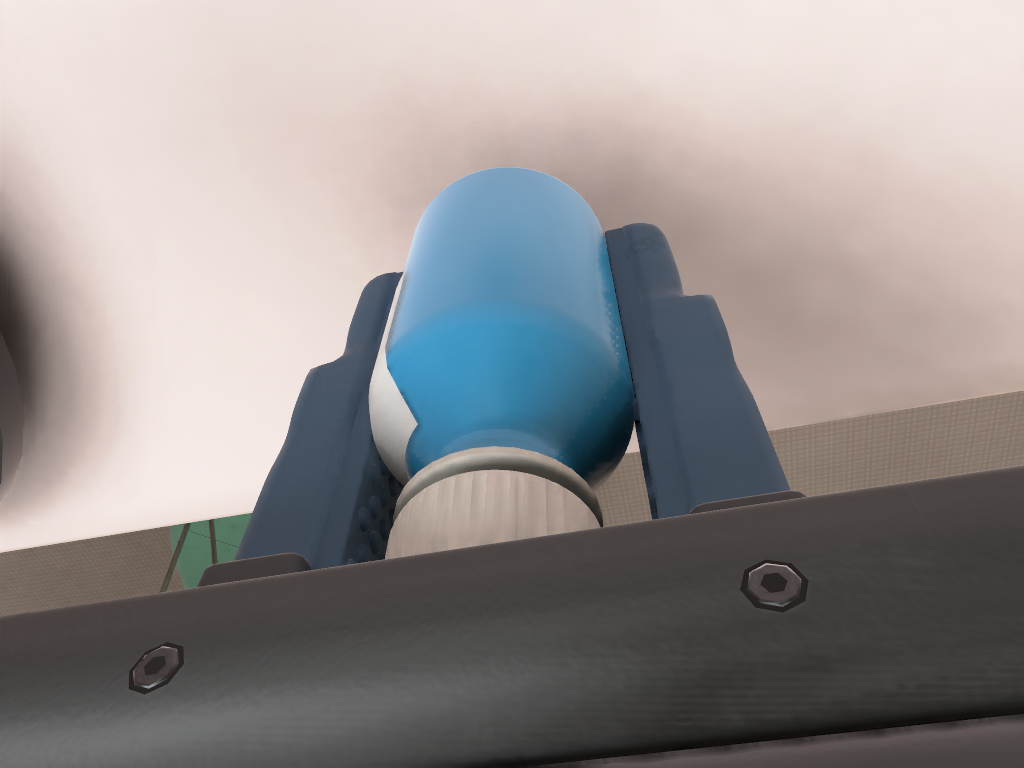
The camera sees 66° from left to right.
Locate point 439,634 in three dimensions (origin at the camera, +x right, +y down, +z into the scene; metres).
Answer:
(-0.006, 0.020, 0.062)

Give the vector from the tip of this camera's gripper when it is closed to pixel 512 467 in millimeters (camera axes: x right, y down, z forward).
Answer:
(-1, 26, -69)

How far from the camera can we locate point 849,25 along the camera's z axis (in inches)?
6.30

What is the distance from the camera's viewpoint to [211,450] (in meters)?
0.230

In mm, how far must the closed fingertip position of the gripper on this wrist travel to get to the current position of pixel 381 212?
52

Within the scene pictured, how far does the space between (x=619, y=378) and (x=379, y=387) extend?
0.101ft

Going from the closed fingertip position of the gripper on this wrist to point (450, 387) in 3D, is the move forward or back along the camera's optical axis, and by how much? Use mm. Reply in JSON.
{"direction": "back", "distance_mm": 59}

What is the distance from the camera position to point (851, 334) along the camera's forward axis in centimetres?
20.3

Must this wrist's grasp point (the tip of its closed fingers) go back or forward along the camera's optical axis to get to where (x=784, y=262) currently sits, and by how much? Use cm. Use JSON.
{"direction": "forward", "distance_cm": 4.0}

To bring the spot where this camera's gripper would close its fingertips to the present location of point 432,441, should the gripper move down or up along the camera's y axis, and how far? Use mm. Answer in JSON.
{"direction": "down", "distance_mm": 24}

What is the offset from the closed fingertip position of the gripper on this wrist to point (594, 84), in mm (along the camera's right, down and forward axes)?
(16, -47, 16)

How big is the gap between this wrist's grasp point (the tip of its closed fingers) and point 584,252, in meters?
0.036

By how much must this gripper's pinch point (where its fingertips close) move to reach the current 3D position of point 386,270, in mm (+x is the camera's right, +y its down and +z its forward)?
(-33, -11, 43)

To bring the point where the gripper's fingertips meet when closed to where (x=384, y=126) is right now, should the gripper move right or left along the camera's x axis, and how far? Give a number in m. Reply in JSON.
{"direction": "left", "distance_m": 0.030}

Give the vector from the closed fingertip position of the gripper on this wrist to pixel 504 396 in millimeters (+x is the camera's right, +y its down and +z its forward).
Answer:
(-2, 19, -60)

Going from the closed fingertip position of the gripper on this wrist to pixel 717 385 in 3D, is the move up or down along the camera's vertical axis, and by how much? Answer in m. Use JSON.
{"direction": "down", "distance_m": 0.018}

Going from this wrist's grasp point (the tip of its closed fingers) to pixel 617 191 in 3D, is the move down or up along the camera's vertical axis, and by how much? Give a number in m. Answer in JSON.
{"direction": "up", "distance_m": 0.027}

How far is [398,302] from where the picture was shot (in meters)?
0.114

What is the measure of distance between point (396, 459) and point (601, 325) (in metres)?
0.032

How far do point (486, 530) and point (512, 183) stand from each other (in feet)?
0.235
